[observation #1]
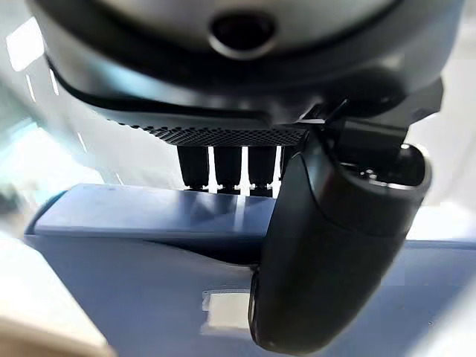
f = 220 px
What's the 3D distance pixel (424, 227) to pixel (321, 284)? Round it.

around 7 centimeters

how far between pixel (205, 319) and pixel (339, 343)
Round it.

around 10 centimeters

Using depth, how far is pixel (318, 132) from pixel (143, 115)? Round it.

around 5 centimeters

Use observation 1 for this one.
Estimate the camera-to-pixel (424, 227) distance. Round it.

around 11 centimeters

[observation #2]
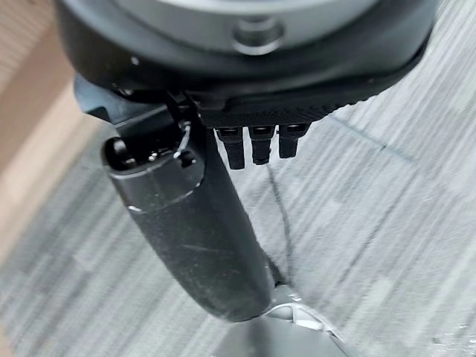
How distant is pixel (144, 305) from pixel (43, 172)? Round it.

around 46 centimeters

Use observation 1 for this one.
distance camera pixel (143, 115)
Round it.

around 7 centimeters

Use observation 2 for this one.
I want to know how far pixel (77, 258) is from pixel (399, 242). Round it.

around 84 centimeters

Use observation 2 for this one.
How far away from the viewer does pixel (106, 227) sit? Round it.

around 64 centimeters

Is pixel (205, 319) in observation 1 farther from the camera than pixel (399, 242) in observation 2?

no

